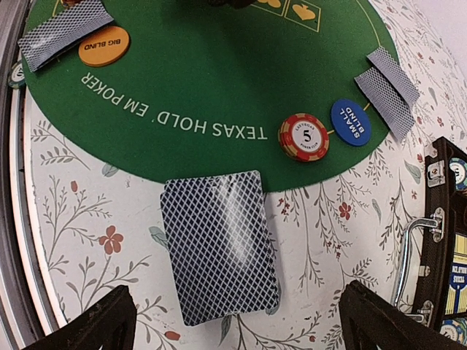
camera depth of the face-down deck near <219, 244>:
15.2 centimeters
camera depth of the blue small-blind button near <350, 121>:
21.2 centimeters
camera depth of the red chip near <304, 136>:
18.6 centimeters
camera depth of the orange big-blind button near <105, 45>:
18.1 centimeters
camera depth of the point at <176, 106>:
18.5 centimeters
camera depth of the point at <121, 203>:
16.1 centimeters
